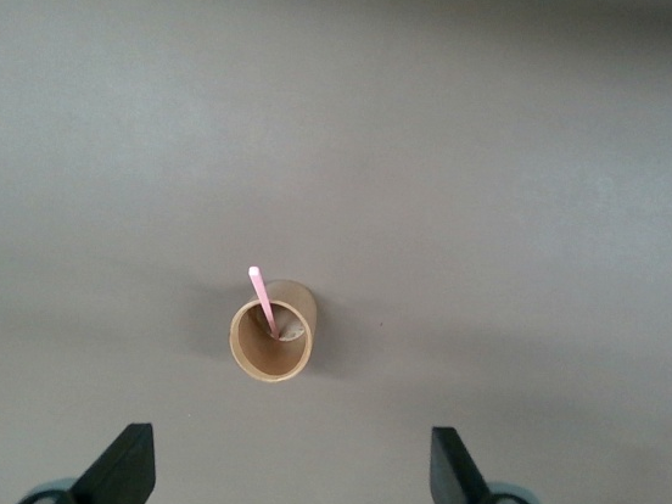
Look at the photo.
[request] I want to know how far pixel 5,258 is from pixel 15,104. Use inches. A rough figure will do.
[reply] 7
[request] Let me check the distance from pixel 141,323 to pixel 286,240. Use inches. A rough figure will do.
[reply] 8
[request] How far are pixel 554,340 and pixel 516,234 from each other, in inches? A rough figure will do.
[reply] 5
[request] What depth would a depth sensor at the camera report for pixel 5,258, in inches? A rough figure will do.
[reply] 22
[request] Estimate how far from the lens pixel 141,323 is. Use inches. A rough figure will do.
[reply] 22
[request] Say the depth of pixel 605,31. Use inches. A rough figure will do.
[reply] 21
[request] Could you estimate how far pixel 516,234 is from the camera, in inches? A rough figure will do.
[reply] 22
